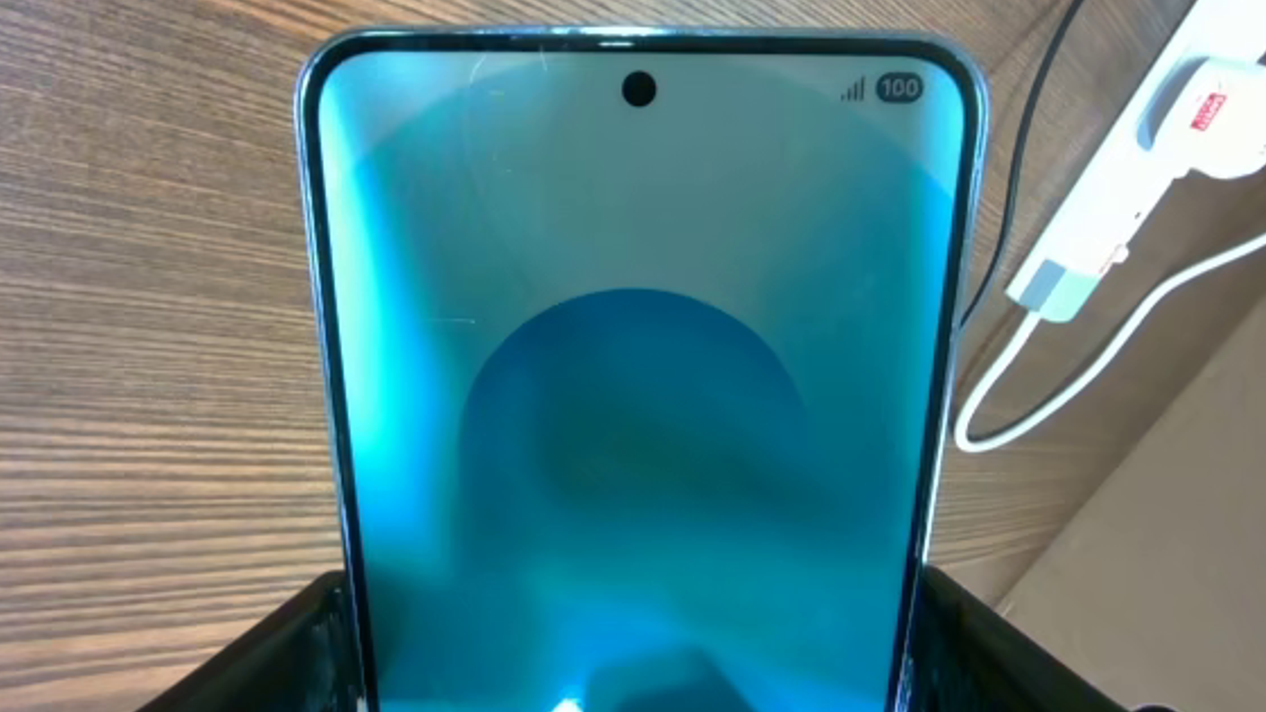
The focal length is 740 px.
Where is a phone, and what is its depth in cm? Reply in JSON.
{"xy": [638, 215], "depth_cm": 7.5}
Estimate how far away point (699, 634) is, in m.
0.089
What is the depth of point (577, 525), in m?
0.085
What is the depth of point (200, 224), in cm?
19.6
